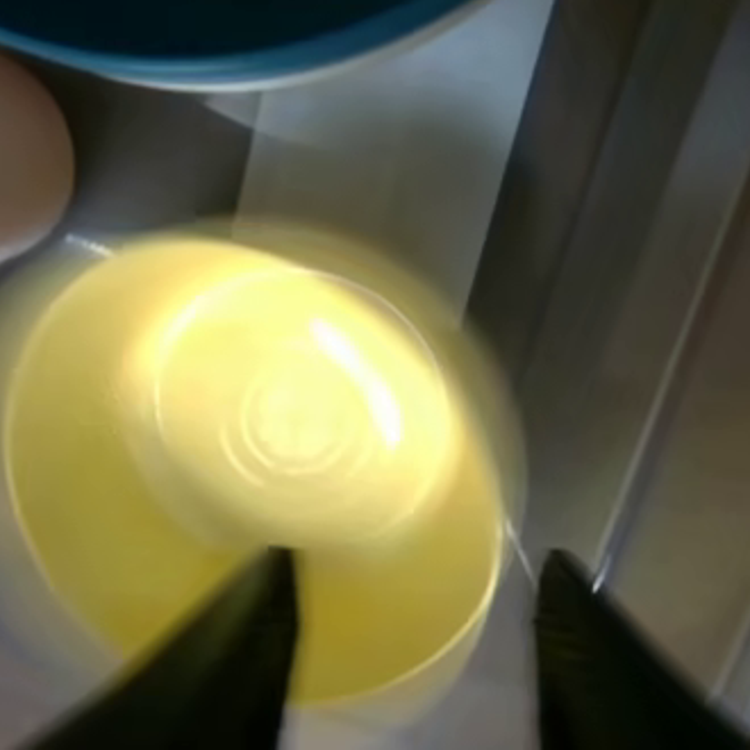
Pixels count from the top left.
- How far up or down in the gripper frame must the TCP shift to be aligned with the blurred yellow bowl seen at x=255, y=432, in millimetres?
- Down by 35 millimetres.
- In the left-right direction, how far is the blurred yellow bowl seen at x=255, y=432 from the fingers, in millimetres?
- Left by 42 millimetres.
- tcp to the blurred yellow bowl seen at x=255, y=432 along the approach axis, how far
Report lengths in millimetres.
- 99 millimetres.
